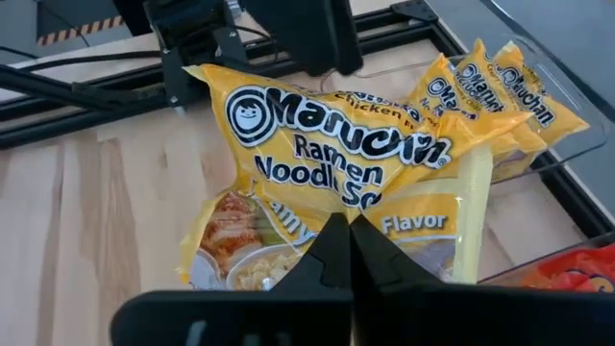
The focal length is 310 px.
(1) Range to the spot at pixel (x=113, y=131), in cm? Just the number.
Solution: 44.0
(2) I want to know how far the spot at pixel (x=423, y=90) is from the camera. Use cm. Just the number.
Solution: 34.8
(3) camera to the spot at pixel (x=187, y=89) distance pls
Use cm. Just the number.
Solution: 43.9
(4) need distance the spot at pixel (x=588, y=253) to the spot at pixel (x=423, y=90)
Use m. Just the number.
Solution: 0.218
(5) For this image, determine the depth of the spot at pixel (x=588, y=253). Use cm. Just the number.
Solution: 27.2
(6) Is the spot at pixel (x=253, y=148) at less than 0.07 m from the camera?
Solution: no
